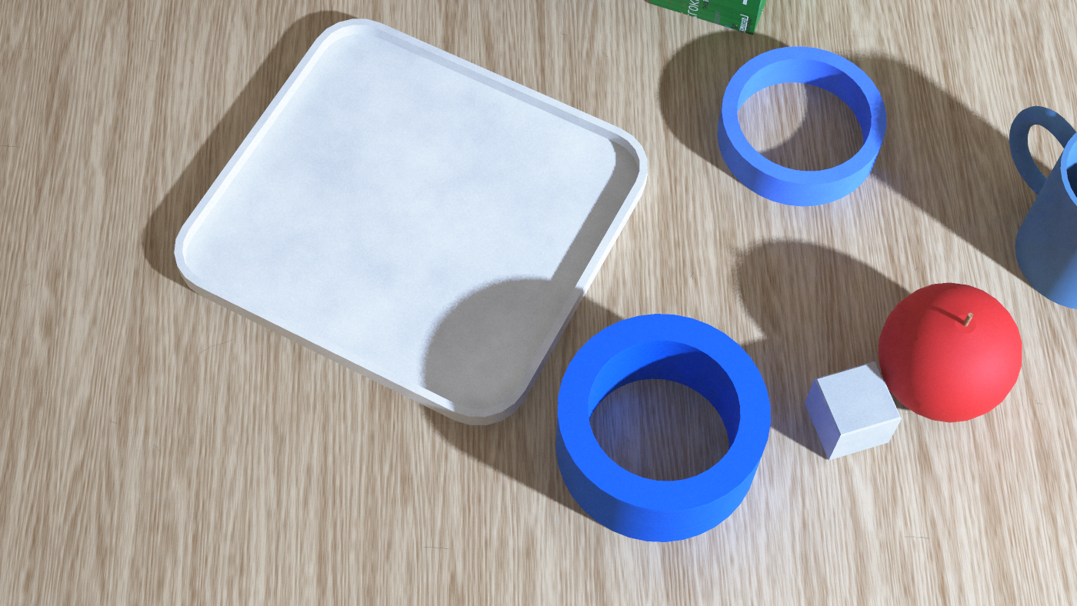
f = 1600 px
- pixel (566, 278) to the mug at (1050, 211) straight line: 25.8 cm
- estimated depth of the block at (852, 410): 81.2 cm
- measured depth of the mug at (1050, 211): 83.5 cm
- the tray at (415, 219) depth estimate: 89.5 cm
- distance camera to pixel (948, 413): 80.9 cm
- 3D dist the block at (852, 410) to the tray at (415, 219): 26.4 cm
